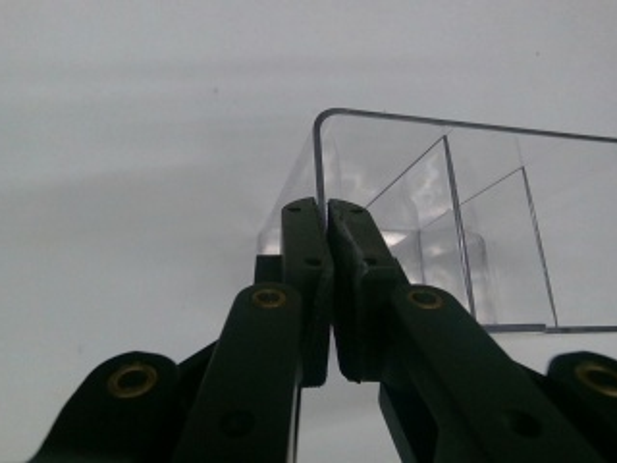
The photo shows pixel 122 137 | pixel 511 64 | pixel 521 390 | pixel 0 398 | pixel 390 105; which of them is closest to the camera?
pixel 521 390

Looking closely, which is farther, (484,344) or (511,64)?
(511,64)

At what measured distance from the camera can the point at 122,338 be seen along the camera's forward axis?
18.3cm

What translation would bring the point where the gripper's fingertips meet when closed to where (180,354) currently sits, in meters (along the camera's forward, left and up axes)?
(0.076, 0.064, -0.054)

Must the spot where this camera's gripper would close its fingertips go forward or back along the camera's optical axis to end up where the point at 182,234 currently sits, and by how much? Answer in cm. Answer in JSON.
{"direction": "forward", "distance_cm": 8.6}

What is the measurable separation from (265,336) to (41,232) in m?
0.163

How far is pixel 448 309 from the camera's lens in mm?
73

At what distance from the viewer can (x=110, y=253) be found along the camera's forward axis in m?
0.188

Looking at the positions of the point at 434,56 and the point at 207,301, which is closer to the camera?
the point at 207,301

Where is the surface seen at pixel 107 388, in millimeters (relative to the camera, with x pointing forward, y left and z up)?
(57, 28, -22)

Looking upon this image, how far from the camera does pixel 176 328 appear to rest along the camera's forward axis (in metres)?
0.190

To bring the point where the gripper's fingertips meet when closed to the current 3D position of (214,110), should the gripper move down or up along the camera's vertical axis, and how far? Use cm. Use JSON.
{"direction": "up", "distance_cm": 6.4}

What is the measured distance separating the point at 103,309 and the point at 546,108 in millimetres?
280

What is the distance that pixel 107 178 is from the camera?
0.193 meters

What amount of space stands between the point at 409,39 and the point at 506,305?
164 mm

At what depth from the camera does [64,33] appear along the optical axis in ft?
0.656

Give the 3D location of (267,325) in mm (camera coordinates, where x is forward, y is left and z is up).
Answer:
(68, 7, -15)

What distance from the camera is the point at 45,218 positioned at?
0.183 meters

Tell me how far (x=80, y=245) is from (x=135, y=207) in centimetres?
3.0

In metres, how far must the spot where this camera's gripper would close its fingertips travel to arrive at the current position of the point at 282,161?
0.114

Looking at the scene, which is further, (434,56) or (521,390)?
(434,56)

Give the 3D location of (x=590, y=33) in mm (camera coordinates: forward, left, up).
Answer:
(289, -191, 134)

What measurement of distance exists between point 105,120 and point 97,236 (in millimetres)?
57

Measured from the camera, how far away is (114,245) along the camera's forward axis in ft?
0.621

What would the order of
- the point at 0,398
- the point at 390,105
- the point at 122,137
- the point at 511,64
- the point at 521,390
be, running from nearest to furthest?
the point at 521,390 → the point at 0,398 → the point at 122,137 → the point at 390,105 → the point at 511,64

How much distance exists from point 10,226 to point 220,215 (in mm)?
92

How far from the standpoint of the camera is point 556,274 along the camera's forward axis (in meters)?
0.246
